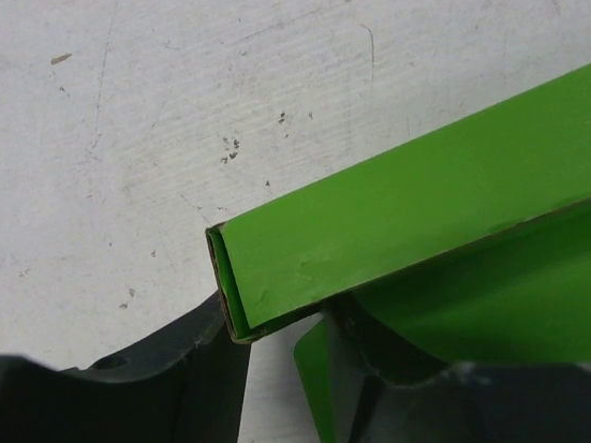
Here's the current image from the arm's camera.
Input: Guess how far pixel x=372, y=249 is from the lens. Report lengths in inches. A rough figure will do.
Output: 3 in.
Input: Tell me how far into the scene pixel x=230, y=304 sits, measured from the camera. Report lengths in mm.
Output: Around 84 mm.
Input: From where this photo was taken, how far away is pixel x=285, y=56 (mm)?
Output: 183 mm from the camera.
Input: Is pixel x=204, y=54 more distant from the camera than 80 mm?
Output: yes
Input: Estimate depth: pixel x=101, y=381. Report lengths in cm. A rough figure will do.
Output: Around 4 cm.
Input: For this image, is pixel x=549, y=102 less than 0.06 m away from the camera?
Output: no
